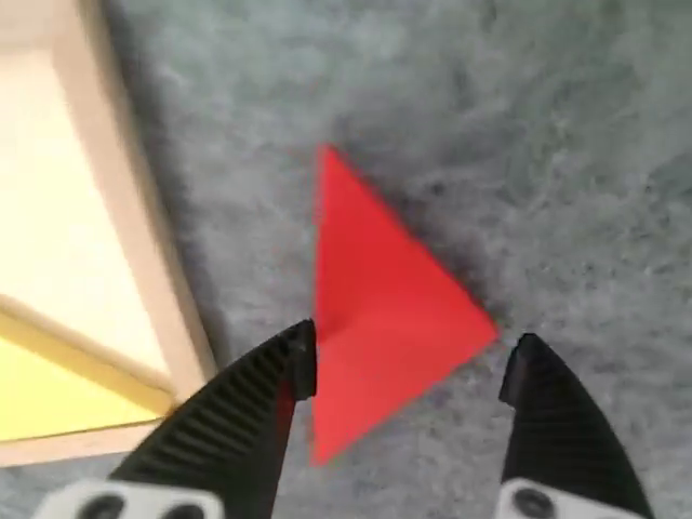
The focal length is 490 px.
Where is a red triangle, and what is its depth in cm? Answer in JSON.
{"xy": [397, 323], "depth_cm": 13.4}
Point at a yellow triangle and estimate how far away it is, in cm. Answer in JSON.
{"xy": [58, 389], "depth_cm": 13.9}
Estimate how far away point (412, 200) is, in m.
0.12
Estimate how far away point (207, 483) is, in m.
0.08
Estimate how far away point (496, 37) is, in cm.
10.9
